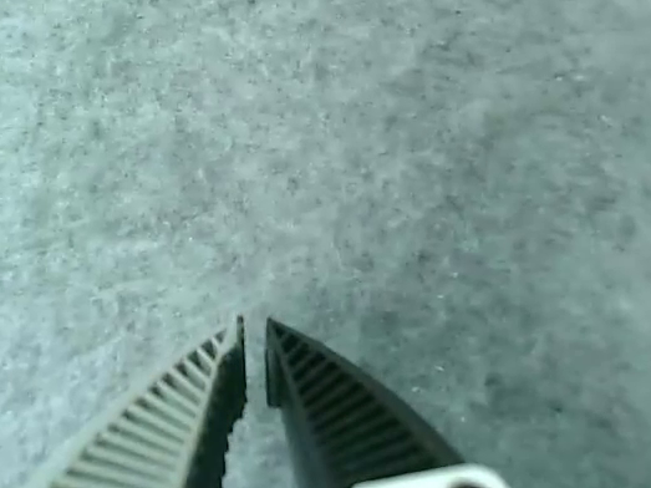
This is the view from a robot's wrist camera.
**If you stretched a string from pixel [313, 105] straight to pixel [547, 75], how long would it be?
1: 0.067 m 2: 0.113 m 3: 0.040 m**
1

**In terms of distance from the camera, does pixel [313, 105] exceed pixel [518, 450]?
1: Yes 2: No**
1

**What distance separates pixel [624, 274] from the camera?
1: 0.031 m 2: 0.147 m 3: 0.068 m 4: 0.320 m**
2

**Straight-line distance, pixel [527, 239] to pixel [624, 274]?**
0.025 m

